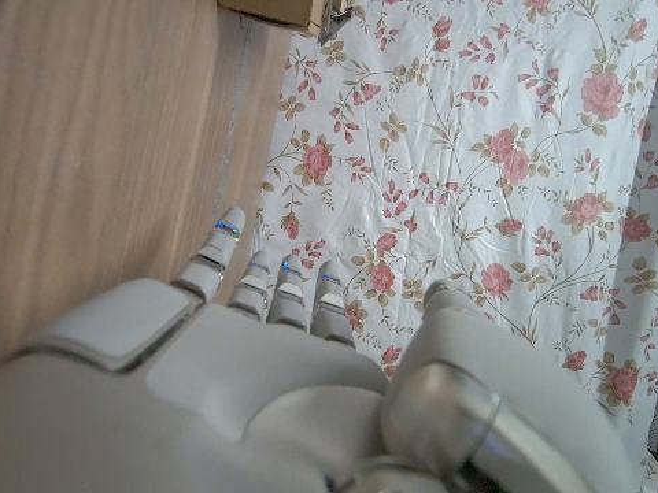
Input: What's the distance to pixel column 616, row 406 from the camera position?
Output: 65.5 centimetres
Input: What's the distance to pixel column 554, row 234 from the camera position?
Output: 64.2 centimetres
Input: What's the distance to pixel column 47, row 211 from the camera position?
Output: 10.1 centimetres
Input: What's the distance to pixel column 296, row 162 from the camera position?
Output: 58.8 centimetres
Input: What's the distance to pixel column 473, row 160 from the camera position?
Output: 62.6 centimetres
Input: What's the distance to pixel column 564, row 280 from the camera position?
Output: 64.5 centimetres
